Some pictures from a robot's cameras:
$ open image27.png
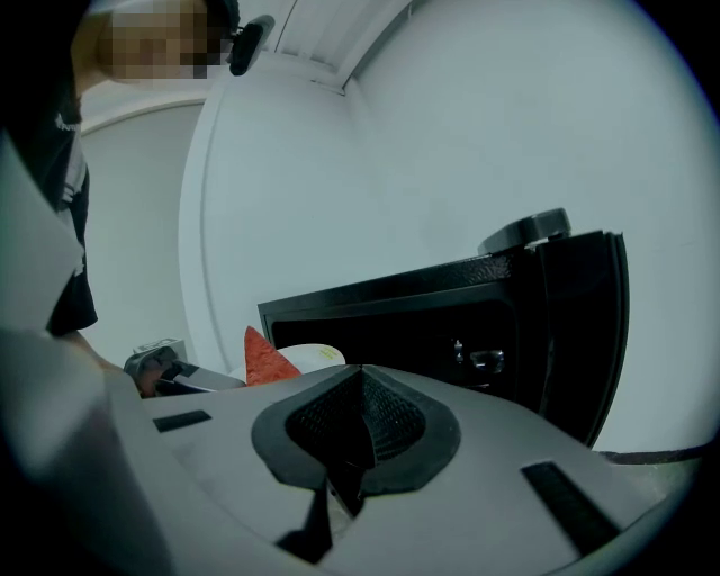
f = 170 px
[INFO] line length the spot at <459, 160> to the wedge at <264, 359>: 81.0 centimeters
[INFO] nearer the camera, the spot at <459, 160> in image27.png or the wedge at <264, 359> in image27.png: The wedge at <264, 359> in image27.png
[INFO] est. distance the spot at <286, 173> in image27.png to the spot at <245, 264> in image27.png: 48.5 centimeters
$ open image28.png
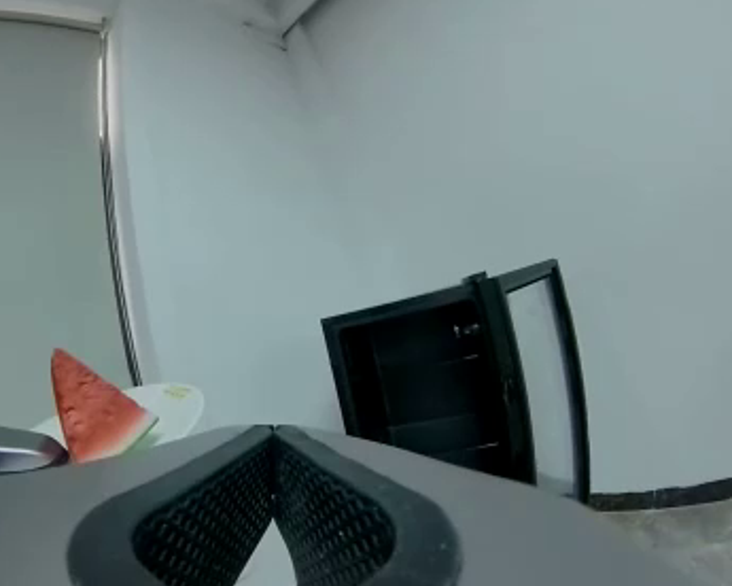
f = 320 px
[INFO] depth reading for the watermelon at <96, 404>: 13.0 centimeters
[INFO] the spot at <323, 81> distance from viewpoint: 150.9 centimeters
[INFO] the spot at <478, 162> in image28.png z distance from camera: 122.1 centimeters
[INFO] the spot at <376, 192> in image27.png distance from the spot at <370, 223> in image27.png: 17.6 centimeters
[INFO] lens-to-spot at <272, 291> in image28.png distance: 113.5 centimeters
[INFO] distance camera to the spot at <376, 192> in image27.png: 87.4 centimeters
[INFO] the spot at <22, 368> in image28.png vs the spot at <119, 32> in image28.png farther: The spot at <119, 32> in image28.png
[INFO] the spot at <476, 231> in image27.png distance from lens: 55.4 centimeters
